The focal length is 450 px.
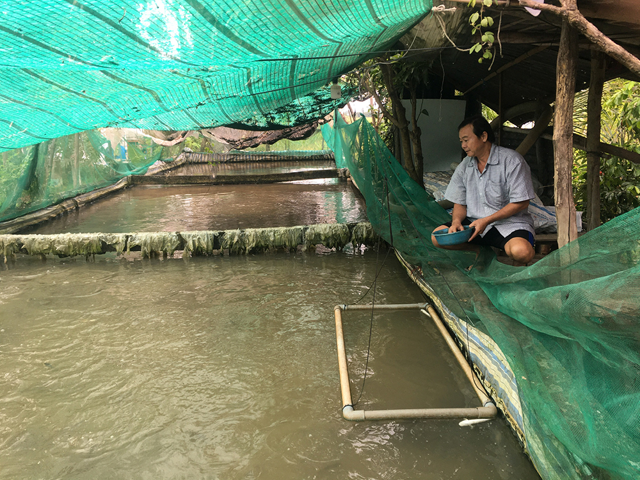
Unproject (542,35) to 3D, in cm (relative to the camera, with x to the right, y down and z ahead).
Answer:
(145, -134, 294)

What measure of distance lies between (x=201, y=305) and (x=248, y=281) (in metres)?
0.60

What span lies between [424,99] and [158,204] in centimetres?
472

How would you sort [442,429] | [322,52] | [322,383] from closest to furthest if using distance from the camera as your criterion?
[442,429] → [322,383] → [322,52]

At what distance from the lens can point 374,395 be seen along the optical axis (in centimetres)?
229

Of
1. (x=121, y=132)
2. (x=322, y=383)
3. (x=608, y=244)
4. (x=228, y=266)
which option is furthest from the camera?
(x=121, y=132)

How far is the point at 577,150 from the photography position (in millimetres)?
5539

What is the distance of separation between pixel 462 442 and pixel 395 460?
1.02 feet

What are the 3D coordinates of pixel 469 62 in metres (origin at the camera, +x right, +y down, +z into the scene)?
(1.61, -1.92, 4.85)

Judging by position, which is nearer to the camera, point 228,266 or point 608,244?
point 608,244

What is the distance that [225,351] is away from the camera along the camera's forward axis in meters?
2.77

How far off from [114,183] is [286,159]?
702cm

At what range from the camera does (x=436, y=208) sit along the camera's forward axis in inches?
143

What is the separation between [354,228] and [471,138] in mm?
2048

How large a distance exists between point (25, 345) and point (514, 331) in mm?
2880

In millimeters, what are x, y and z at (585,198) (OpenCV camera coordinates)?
(2604, -412, 4414)

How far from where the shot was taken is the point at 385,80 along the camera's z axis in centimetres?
500

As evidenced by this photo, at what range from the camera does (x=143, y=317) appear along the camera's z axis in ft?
10.8

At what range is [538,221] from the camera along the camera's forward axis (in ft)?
11.6

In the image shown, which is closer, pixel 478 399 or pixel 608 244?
pixel 608 244

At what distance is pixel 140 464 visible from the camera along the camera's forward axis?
186 centimetres

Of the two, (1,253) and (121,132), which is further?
(121,132)

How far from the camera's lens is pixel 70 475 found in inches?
71.2
